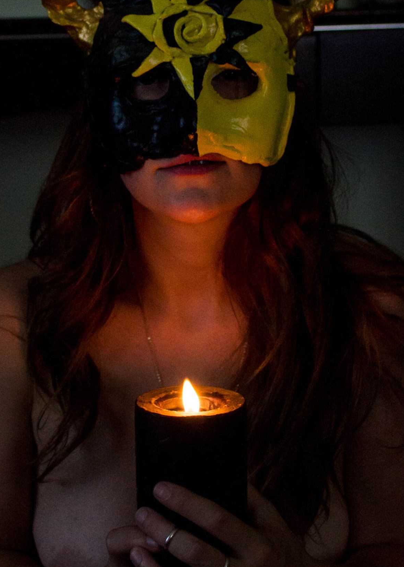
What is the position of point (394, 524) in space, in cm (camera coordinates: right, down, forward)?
(26, 32, 97)

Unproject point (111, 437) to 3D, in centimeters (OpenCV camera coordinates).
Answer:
(-13, 22, 100)

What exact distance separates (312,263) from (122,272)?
11.5 inches

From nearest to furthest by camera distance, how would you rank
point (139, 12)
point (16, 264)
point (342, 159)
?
point (139, 12) < point (16, 264) < point (342, 159)

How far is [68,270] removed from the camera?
1068 millimetres

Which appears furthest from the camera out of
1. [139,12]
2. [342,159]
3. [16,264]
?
[342,159]

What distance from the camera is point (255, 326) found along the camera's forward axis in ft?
3.53

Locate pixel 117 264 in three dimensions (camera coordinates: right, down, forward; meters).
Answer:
(-0.13, -0.03, 1.09)

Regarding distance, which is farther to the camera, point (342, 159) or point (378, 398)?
point (342, 159)

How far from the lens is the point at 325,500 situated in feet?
3.24

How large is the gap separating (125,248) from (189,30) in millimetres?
342

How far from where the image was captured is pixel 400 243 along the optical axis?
2.29 metres

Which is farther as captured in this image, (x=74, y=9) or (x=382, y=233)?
(x=382, y=233)

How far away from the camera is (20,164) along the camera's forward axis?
2170 mm

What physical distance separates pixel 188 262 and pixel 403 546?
497 millimetres

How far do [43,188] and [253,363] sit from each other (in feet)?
1.43

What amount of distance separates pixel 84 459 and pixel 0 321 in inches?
9.2

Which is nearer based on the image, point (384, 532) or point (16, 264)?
point (384, 532)

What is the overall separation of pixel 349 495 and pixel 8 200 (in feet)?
4.98

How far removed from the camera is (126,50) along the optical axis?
943 millimetres

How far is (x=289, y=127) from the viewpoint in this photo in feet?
3.32

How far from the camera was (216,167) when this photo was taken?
0.95 meters

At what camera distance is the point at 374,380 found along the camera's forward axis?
1028mm
